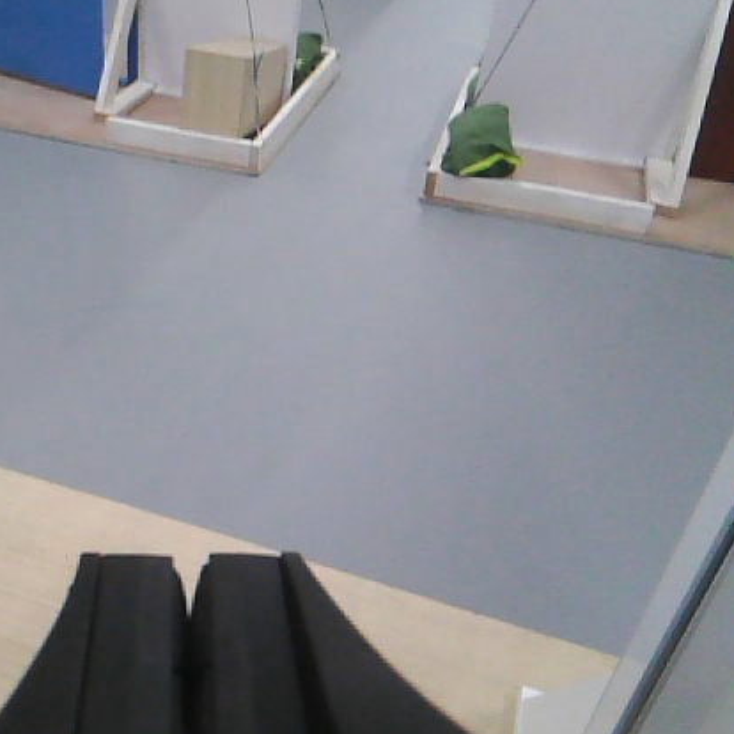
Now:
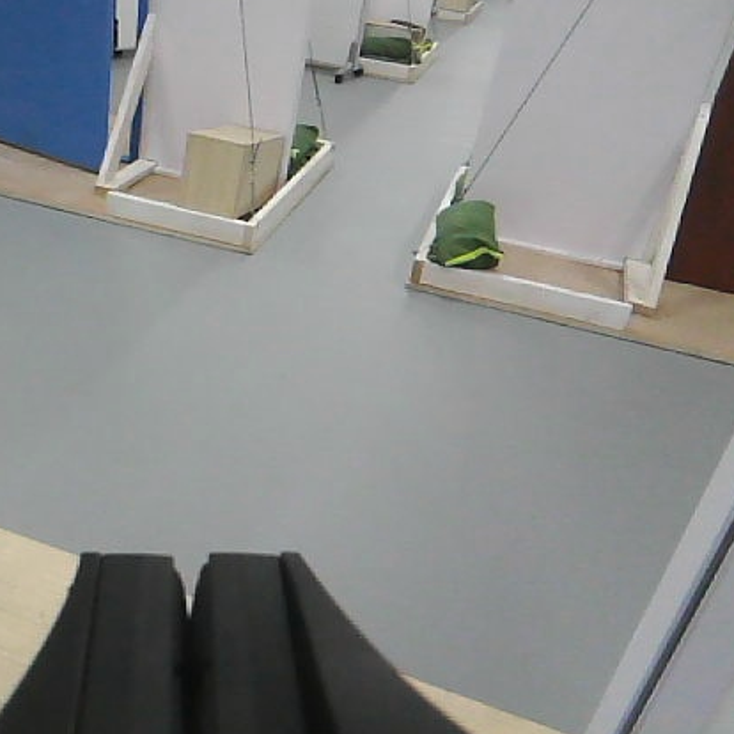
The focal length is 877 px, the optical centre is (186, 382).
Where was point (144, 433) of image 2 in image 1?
[158, 367]
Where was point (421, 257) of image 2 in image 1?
[434, 168]
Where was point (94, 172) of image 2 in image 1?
[92, 98]
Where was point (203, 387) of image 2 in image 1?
[215, 316]
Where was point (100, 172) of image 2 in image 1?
[97, 97]
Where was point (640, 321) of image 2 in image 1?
[664, 223]
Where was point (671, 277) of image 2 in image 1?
[694, 174]
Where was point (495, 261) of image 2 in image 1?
[511, 168]
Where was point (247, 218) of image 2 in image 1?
[252, 138]
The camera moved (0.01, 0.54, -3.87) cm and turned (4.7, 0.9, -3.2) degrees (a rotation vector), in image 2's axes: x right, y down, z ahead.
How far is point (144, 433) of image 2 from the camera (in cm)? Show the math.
In image 1: (158, 367)
Lens distortion: small
Corrected for the turn = (158, 367) rotated by (-4.7, -0.9, 3.2) degrees = (143, 437)
Shift in y = 437 - 433 = 4 px, too small to triangulate
Depth: about 191.4 cm
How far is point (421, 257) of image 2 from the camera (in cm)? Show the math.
In image 1: (434, 168)
Lens distortion: small
Corrected for the turn = (434, 168) rotated by (-4.7, -0.9, 3.2) degrees = (425, 257)
Shift in x = 425 - 421 = 4 px, too small to triangulate
Depth: about 275.7 cm
